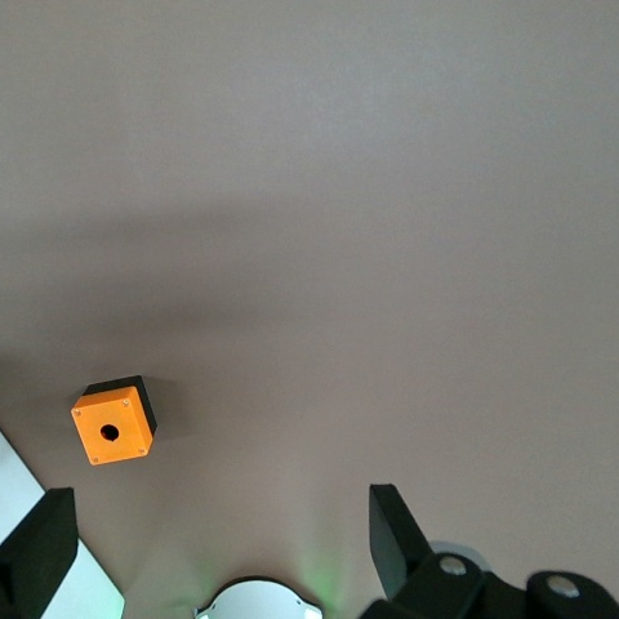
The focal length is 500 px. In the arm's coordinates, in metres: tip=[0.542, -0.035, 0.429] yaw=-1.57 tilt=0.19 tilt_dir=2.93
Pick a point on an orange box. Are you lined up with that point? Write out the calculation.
Orange box: at (114, 418)
Where the gripper would land: (256, 253)
Offset right in the picture ≈ -0.163 m
Offset up in the picture ≈ -0.179 m
Picture right, in the arm's axes = (cos(yaw), sin(yaw)) = (cos(-1.57), sin(-1.57)) = (0.001, -1.000)
Picture up, in the arm's axes = (-sin(yaw), cos(yaw)) = (1.000, 0.001)
Move = offset right · picture right + offset up · picture up = -0.163 · (0.001, -1.000) + (-0.179) · (1.000, 0.001) = (-0.179, 0.163) m
New position = tip + move = (0.542, -0.035) + (-0.179, 0.163) = (0.363, 0.128) m
Length of the move = √((-0.179)² + 0.163²) = 0.242 m
Lined up (within 0.02 m)? 0.242 ≥ 0.02, so no
